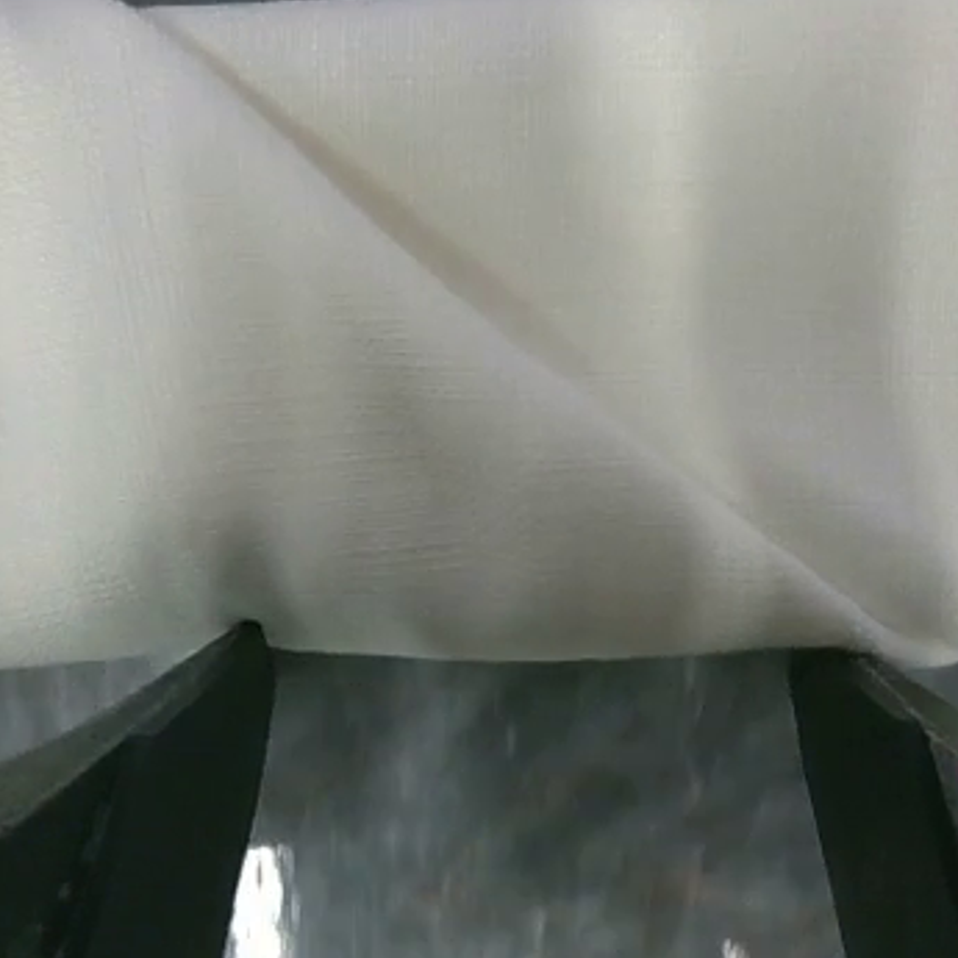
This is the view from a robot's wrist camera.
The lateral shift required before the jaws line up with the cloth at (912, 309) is 1.9 in to the right.
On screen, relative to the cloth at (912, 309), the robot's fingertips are lower.
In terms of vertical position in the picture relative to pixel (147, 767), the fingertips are further up.
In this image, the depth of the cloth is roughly 5.3 in.
